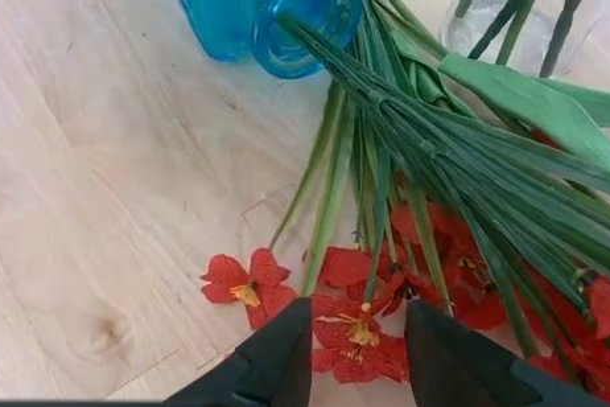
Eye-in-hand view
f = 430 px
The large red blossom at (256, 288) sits 0.065 m from the gripper's fingertips.
